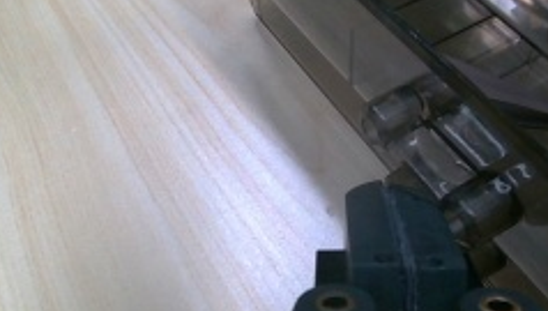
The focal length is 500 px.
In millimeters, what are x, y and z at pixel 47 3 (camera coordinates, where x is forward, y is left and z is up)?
(219, 89, 60)

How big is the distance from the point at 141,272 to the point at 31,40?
113 mm

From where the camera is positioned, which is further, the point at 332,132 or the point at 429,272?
the point at 332,132

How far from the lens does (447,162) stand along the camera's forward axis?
0.089 metres

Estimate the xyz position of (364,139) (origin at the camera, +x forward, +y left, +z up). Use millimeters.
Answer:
(157, -29, 5)

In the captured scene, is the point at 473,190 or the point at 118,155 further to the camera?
the point at 118,155

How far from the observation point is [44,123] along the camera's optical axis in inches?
7.13

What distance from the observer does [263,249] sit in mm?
142

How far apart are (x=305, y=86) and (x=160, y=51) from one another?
0.057 m

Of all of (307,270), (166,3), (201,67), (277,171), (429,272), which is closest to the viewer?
(429,272)

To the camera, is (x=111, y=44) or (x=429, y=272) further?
(x=111, y=44)

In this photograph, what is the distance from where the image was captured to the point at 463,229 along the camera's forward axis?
0.086 meters

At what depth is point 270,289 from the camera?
0.135 meters

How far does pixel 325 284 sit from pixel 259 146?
0.087 m

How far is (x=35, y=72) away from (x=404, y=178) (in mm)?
152

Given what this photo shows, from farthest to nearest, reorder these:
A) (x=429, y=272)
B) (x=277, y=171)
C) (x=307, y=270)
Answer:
(x=277, y=171) > (x=307, y=270) > (x=429, y=272)

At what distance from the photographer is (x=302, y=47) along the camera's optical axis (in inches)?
6.80

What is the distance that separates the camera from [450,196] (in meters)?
0.087

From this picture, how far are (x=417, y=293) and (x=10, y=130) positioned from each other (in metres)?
0.157

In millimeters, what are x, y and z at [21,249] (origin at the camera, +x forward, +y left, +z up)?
(153, 72, -28)

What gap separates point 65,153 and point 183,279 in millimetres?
63

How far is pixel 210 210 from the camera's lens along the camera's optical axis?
0.152 metres

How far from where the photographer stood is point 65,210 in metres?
0.159
